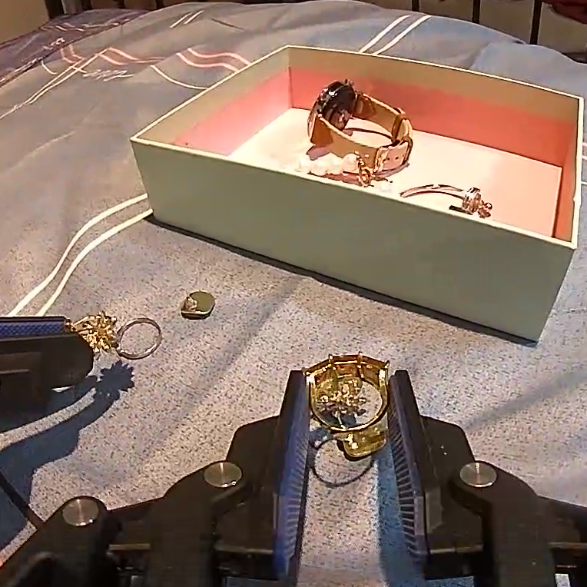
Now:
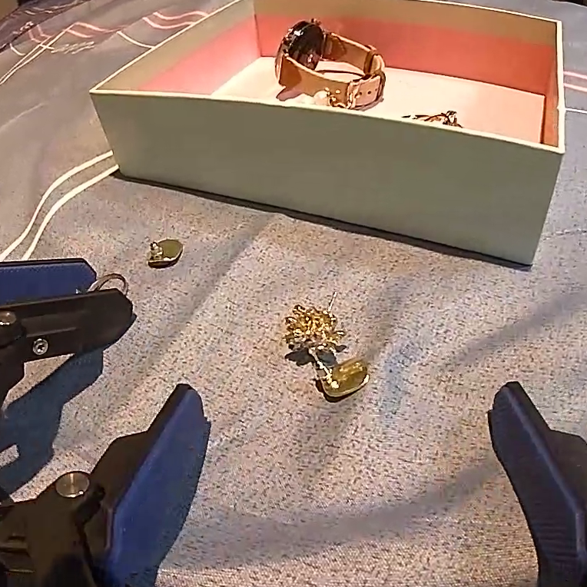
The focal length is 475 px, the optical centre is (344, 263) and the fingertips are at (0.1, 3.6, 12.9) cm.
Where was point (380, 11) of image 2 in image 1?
[411, 74]
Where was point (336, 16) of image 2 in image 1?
[368, 76]
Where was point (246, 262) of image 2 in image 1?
[276, 324]
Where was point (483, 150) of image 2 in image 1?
[500, 241]
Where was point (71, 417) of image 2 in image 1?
[106, 457]
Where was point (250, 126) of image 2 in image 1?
[286, 197]
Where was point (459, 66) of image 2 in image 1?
[483, 134]
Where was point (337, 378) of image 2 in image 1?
[357, 440]
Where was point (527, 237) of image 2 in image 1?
[535, 317]
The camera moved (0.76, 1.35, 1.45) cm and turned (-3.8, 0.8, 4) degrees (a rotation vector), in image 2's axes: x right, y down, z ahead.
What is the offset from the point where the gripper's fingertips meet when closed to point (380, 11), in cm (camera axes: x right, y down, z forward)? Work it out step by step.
Match in image 1: (411, 74)
Lens distortion: too large to triangulate
Depth by eye ~ 25.2 cm
Right of the camera ~ 2.2 cm
Down from the camera ~ -14.9 cm
Offset = (right, down, depth) - fingertips = (2.2, -14.9, 25.2) - (0.1, 3.6, 12.9) = (2.1, -18.5, 12.3) cm
If I closed now, would that point be between the fingertips? no
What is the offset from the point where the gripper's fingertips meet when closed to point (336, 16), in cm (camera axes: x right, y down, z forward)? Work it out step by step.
Match in image 1: (368, 76)
Lens distortion: too large to triangulate
Depth by eye ~ 26.5 cm
Right of the camera ~ -0.5 cm
Down from the camera ~ -15.2 cm
Offset = (right, down, depth) - fingertips = (-0.5, -15.2, 26.5) - (0.1, 3.6, 12.9) = (-0.6, -18.8, 13.6) cm
If I closed now, would that point be between the fingertips? no
